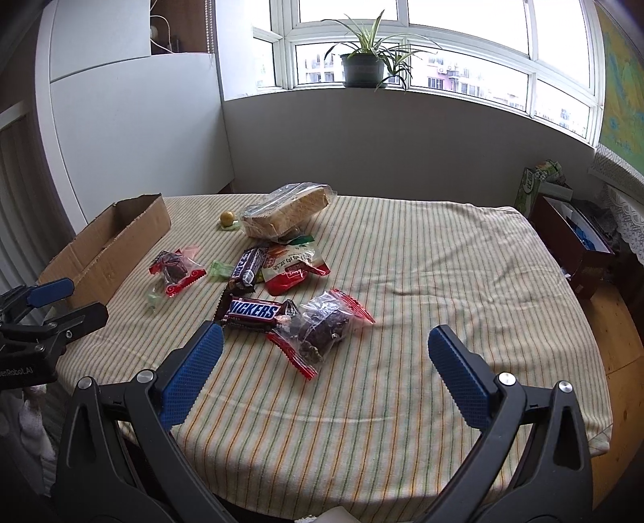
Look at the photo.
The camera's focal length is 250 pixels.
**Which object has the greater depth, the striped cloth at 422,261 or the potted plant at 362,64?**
The potted plant

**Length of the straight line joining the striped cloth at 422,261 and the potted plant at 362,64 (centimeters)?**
65.7 cm

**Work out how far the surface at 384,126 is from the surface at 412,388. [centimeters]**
74.4 cm

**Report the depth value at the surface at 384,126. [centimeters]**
69.3 cm

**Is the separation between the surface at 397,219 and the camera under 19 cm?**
No

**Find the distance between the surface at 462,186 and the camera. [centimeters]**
75.1 cm

